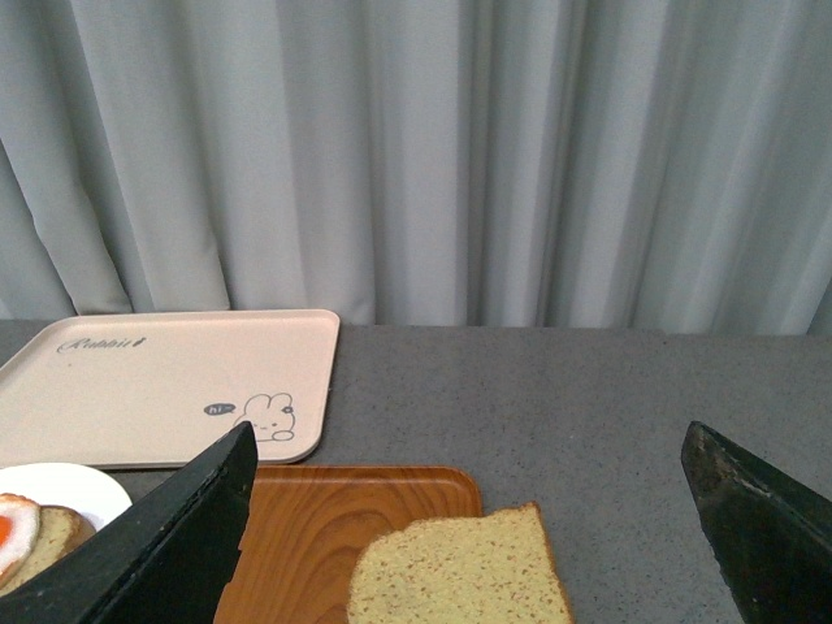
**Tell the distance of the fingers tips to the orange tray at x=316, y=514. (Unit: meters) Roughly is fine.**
0.37 m.

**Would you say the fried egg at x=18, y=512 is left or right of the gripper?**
Left.

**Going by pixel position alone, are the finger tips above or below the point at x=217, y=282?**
Below.

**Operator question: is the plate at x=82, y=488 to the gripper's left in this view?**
Yes.

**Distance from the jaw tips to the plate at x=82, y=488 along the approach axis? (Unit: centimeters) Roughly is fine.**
22 cm.

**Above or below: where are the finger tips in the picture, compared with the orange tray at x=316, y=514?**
Above.

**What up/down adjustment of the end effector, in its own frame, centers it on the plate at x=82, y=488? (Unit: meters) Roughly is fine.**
Down by 0.26 m.

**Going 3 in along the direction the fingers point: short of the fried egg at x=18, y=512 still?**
Yes.

